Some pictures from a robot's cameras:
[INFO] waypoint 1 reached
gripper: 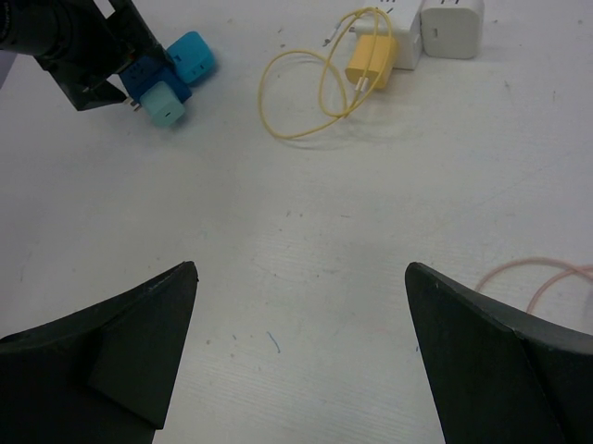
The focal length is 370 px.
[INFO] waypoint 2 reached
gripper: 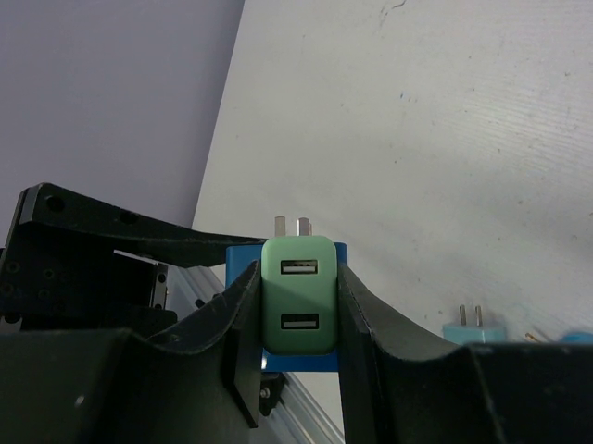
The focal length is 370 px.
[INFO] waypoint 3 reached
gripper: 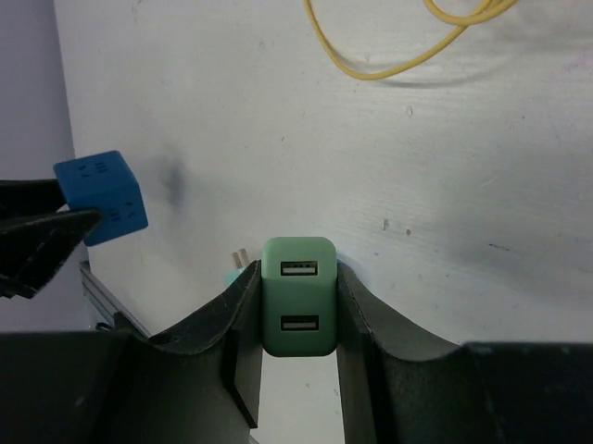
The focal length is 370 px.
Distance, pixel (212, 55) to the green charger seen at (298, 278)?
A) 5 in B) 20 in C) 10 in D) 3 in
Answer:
C) 10 in
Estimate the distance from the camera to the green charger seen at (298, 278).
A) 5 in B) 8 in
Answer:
A) 5 in
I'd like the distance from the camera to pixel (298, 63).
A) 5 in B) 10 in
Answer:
B) 10 in
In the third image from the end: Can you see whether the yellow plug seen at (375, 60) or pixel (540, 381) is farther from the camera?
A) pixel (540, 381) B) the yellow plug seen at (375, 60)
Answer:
B) the yellow plug seen at (375, 60)
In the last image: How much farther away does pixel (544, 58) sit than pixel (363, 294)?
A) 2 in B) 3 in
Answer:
A) 2 in
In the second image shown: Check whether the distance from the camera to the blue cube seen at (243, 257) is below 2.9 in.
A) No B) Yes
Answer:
A) No
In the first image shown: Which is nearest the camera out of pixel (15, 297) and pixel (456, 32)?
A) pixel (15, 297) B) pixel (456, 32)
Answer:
B) pixel (456, 32)
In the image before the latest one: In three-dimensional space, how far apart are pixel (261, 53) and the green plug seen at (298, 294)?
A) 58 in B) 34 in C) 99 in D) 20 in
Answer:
D) 20 in
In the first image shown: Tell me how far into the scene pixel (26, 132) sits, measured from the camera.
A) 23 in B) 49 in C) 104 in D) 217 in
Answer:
A) 23 in
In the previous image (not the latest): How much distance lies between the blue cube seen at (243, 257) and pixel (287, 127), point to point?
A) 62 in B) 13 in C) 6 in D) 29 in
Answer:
B) 13 in
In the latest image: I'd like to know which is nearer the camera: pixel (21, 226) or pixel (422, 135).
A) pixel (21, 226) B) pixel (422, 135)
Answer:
B) pixel (422, 135)
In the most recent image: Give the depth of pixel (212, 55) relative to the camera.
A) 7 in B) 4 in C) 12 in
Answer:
C) 12 in
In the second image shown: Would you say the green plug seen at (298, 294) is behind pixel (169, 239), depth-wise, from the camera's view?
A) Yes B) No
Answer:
B) No
